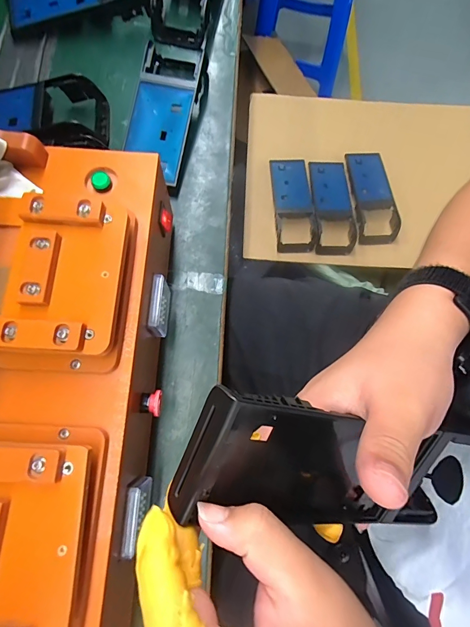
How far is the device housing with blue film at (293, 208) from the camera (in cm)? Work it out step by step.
Edge pixels: (289, 160), (298, 253)
True size ≈ 19.4 cm
Size in pixels = √((298 − 289)² + (253 − 160)²) = 93 px
Focal length ≈ 350 px
Distance = focal length × true size ÷ size in pixels = 350 × 19.4 ÷ 93 = 73.0 cm
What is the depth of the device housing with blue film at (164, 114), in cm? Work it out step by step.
Edge pixels: (203, 50), (172, 188)
True size ≈ 18.7 cm
Size in pixels = √((203 − 172)² + (188 − 50)²) = 141 px
Distance = focal length × true size ÷ size in pixels = 350 × 18.7 ÷ 141 = 46.4 cm
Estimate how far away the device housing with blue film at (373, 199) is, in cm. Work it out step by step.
Edge pixels: (367, 153), (382, 244)
True size ≈ 19.4 cm
Size in pixels = √((382 − 367)² + (244 − 153)²) = 92 px
Distance = focal length × true size ÷ size in pixels = 350 × 19.4 ÷ 92 = 73.8 cm
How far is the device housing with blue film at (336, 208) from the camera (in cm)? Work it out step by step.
Edge pixels: (330, 162), (337, 255)
True size ≈ 19.3 cm
Size in pixels = √((337 − 330)² + (255 − 162)²) = 93 px
Distance = focal length × true size ÷ size in pixels = 350 × 19.3 ÷ 93 = 72.6 cm
